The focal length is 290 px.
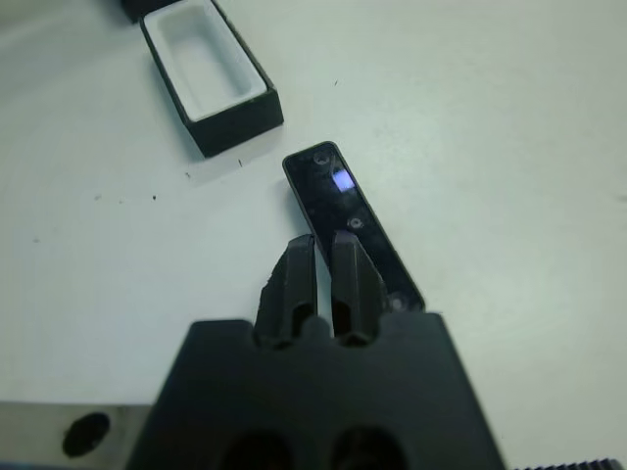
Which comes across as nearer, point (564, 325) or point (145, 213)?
point (564, 325)

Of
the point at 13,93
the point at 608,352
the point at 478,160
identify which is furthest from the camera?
the point at 13,93

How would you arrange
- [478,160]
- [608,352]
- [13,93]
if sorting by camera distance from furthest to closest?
1. [13,93]
2. [478,160]
3. [608,352]

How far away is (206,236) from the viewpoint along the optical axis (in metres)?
0.14

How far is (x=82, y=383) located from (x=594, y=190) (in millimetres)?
246

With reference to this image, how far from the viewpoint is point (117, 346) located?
126mm

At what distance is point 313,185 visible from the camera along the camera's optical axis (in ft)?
0.43

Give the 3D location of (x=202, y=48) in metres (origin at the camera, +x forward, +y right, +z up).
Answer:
(0.189, -0.079, 0.133)

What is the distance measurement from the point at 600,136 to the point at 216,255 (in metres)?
0.20

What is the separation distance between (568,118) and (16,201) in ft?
1.01

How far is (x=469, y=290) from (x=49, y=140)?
0.25 m

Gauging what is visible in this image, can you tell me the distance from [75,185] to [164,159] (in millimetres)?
52

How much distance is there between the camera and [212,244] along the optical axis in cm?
14.1

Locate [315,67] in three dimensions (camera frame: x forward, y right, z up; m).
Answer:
(0.180, -0.005, 0.115)

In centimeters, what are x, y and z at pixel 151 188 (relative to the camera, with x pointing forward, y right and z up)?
(15.6, -9.2, 3.4)

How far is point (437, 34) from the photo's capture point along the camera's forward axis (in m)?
0.18

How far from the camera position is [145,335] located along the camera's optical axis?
127 mm

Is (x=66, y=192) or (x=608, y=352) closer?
(x=608, y=352)

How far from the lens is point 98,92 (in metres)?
0.19

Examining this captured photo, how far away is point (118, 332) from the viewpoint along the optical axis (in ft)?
0.42

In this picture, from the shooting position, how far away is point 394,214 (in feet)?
0.46

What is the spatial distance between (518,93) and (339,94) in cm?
10.0

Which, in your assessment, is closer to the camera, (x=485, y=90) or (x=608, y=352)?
(x=608, y=352)
